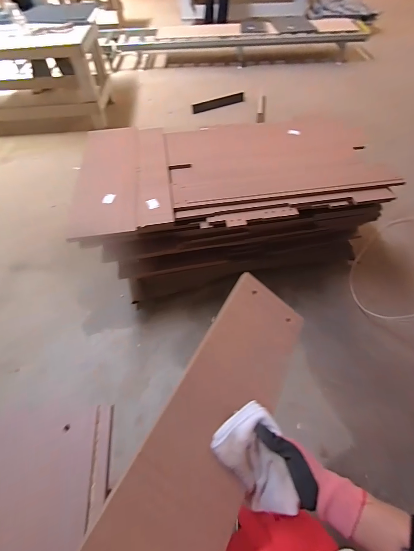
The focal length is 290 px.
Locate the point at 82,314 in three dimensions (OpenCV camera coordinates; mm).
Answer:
(-676, 211, 1571)

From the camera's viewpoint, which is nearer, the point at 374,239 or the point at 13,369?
the point at 13,369

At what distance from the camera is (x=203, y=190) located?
4.538 ft

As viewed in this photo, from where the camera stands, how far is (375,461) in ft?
4.275

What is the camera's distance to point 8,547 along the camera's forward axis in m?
0.592

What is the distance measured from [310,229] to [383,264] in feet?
2.099

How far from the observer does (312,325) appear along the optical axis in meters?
1.542

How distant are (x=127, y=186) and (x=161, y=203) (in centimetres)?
20.0

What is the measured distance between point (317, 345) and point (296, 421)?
1.406 feet

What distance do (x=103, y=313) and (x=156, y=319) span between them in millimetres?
295

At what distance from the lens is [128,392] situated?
4.419ft

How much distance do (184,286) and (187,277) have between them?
0.170 feet

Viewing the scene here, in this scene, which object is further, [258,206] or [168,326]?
[168,326]

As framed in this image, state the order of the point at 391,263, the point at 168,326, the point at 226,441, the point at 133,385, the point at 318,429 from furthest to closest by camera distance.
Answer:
the point at 391,263
the point at 168,326
the point at 133,385
the point at 318,429
the point at 226,441

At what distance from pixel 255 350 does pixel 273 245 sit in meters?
1.156

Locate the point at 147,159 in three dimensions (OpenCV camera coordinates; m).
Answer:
(-0.303, -0.596, 1.488)

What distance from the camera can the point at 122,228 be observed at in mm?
1189

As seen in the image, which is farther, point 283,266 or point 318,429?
point 283,266

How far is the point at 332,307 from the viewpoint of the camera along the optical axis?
4.994ft

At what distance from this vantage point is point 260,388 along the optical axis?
0.525 m

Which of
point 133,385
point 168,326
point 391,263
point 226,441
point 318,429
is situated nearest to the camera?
point 226,441

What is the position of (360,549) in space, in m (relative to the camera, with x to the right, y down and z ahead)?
(0.196, 0.349, 0.369)

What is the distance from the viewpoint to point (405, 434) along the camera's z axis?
50.59 inches
